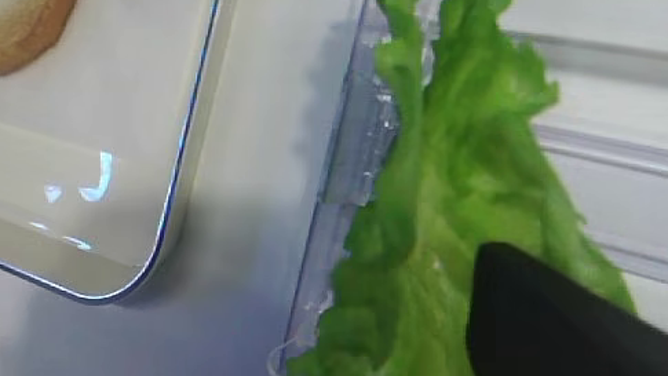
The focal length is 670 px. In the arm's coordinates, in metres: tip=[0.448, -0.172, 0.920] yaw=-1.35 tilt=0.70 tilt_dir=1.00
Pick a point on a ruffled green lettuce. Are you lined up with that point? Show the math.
Ruffled green lettuce: pixel (451, 240)
Going straight down, the gripper lands at: (400, 247)
Error right in the image ~ 0.033 m
Error up in the image ~ 0.006 m
Image right, in the arm's axes = (cos(yaw), sin(yaw)) = (cos(-1.35), sin(-1.35)) = (0.219, -0.976)
Image up, in the arm's axes = (-sin(yaw), cos(yaw)) = (0.976, 0.219)
Move = error right * image right + error up * image up = 0.033 * (0.219, -0.976) + 0.006 * (0.976, 0.219) = (0.013, -0.031) m
Target = tip + move = (0.448, -0.172) + (0.013, -0.031) = (0.461, -0.203) m
Length of the move = sqrt(0.013**2 + (-0.031)**2) = 0.034 m
Lined up (within 0.02 m)? 0.034 >= 0.02, so no
